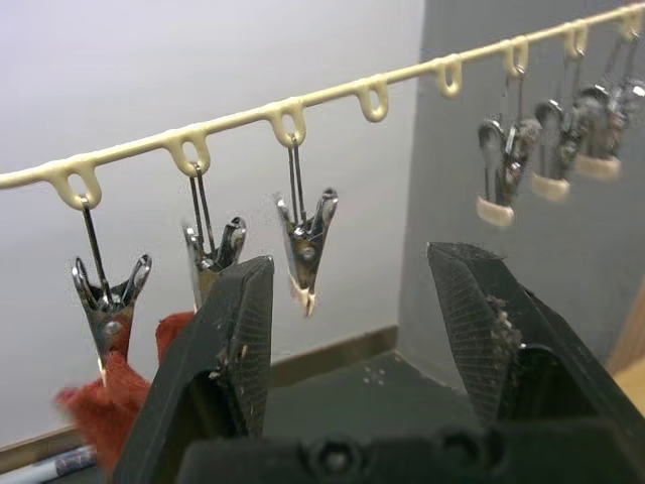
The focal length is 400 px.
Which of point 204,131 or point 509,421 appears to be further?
point 204,131

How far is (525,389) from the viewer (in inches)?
2.62

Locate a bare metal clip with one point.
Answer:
(307, 248)

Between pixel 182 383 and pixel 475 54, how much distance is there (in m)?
0.222

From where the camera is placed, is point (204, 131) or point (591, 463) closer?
point (591, 463)

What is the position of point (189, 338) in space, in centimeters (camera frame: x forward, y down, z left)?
(7.0, 1.8, 2.4)

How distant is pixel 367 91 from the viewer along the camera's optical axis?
0.195 meters

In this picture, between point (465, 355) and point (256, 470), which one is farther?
point (465, 355)

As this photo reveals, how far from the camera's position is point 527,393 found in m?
0.067

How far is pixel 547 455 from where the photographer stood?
0.164 feet

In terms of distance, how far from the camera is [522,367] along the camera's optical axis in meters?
0.065

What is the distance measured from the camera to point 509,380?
2.61 inches

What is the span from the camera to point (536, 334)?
0.066m

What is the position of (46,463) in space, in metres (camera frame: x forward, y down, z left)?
(0.876, 0.510, 0.630)

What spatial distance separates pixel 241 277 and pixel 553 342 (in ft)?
0.196

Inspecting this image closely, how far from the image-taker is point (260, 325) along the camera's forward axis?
85 mm
